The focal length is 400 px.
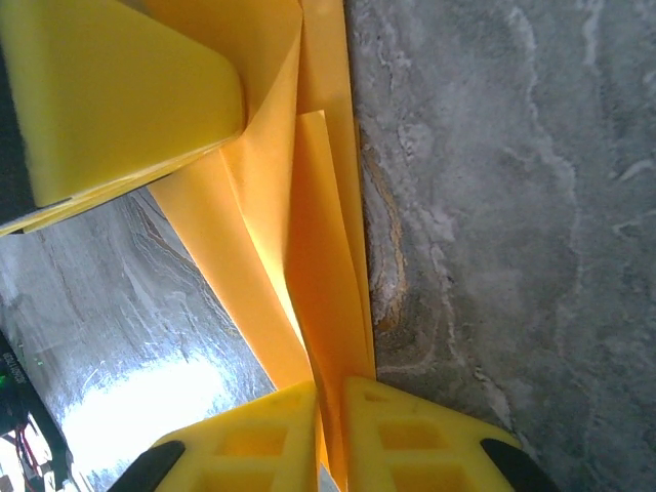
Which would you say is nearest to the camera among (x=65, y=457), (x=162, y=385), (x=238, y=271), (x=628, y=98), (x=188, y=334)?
(x=628, y=98)

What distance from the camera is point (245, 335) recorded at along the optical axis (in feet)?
0.370

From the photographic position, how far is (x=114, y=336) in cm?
19.0

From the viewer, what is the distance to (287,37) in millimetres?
77

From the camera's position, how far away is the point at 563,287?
6.0cm

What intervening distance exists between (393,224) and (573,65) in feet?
0.122

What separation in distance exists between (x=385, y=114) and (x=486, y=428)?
5.7cm

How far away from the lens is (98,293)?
0.190 m

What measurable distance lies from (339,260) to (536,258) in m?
0.037

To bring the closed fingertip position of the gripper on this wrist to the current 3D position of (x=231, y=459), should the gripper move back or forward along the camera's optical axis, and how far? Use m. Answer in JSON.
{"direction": "back", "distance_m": 0.034}

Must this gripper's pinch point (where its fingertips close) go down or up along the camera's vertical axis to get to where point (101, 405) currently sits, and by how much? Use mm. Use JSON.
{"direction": "down", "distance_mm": 57}

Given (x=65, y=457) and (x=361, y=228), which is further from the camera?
(x=65, y=457)

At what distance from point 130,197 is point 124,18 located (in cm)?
9.3

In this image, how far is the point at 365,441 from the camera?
0.209 feet

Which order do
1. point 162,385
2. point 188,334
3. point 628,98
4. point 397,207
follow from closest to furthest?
point 628,98 → point 397,207 → point 188,334 → point 162,385

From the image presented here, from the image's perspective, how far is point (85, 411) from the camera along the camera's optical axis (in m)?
0.257

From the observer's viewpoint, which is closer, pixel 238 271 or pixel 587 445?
pixel 587 445

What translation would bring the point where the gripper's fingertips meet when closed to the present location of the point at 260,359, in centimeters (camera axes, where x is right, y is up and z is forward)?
(-2.0, 0.4, 1.8)

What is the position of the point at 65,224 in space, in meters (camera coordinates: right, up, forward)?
(-0.132, 0.011, 0.198)

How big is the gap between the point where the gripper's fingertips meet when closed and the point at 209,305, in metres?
0.054

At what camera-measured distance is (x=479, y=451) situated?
60 mm

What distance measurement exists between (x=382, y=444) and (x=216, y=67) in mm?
75

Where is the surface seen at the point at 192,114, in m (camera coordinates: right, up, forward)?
(-0.026, 0.025, 0.074)

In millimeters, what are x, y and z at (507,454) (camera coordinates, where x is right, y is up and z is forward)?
(26, -31, 59)

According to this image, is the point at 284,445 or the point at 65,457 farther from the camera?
the point at 65,457

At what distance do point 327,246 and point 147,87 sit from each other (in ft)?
0.145

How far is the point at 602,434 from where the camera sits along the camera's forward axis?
61mm
